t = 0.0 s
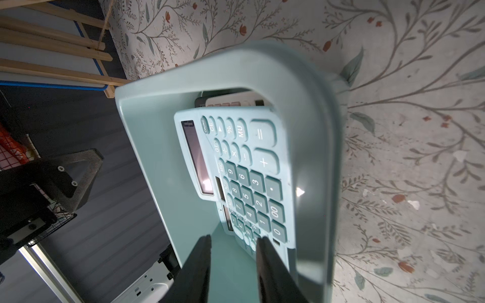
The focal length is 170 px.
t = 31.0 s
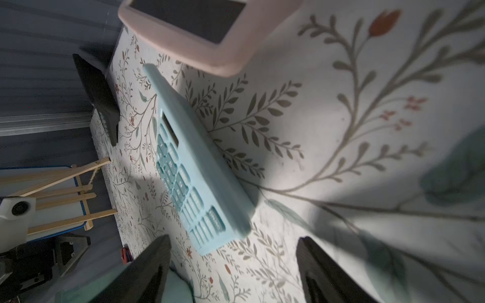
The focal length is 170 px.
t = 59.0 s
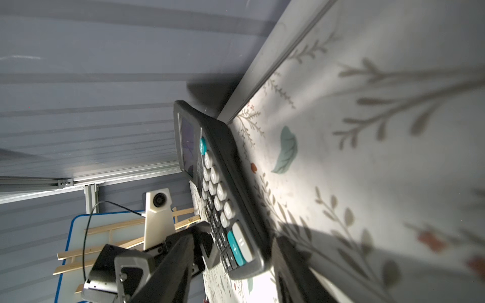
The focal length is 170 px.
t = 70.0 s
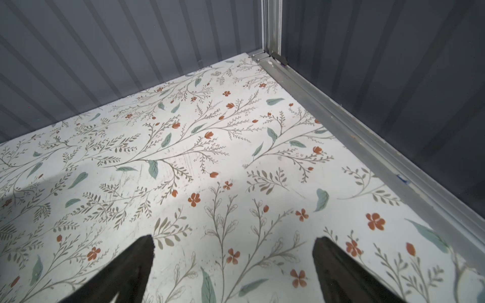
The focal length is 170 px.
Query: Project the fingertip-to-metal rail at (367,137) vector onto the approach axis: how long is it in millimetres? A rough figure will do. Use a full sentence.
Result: The approach depth from the fingertips to the metal rail at (367,137) is about 174 mm.
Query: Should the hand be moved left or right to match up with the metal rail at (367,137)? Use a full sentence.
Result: In the photo, the metal rail at (367,137) is found to the right of the gripper.
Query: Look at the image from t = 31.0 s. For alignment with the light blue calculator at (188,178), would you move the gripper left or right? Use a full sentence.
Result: To bring the tool in line with the light blue calculator at (188,178), nudge it left.
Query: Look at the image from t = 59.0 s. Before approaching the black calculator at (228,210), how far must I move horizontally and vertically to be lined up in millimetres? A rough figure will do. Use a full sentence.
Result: Before approaching the black calculator at (228,210), the arm must first move 5 mm left and 6 mm up.
